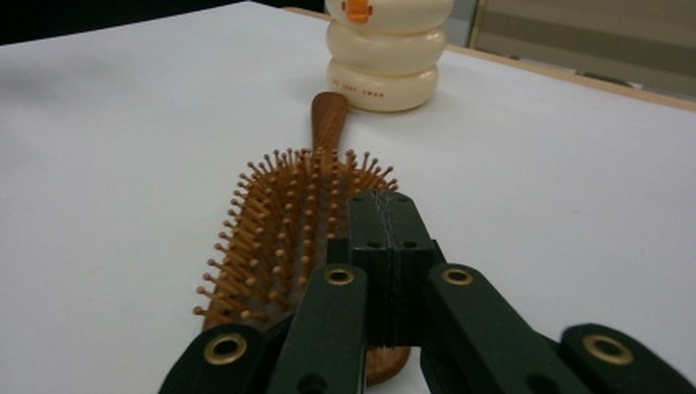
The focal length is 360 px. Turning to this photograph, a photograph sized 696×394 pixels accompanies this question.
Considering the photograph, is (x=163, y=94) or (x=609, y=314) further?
(x=163, y=94)

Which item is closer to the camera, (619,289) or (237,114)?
(619,289)

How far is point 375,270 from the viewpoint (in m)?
0.08

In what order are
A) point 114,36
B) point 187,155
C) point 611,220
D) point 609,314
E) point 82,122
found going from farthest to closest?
point 114,36 > point 82,122 > point 187,155 > point 611,220 > point 609,314

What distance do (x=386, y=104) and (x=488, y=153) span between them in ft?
0.30

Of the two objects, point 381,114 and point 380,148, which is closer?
point 380,148

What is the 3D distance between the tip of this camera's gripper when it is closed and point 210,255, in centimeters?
11.2

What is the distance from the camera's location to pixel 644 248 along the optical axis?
0.20 metres

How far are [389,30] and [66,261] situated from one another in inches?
9.87

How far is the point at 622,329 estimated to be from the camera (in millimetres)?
158

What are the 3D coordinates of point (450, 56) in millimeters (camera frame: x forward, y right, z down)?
(436, 127, -171)

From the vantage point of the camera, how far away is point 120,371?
14.0 centimetres

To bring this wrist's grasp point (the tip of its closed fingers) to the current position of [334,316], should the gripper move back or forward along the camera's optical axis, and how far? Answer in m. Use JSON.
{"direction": "back", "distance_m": 0.054}

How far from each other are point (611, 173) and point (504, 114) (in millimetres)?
101

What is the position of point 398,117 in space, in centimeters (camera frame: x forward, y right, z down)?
(31.0, 4.4, -6.9)

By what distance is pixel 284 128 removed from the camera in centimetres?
29.0

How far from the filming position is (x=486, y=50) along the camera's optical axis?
143.3 centimetres

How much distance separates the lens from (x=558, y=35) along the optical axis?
1244 mm

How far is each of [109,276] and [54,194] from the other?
0.291 feet

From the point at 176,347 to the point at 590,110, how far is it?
1.231 feet

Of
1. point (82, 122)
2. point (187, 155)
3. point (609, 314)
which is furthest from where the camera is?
point (82, 122)

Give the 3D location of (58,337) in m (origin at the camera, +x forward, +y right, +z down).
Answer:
(0.150, -0.122, 0.060)

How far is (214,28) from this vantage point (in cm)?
50.4

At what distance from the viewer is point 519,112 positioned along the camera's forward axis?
32.2cm

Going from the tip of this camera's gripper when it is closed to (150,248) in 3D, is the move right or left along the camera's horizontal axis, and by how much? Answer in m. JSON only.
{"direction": "left", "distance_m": 0.114}

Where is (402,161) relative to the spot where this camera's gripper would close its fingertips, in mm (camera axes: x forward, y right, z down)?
(144, 31, -31)

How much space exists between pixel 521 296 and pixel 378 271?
12.6 centimetres
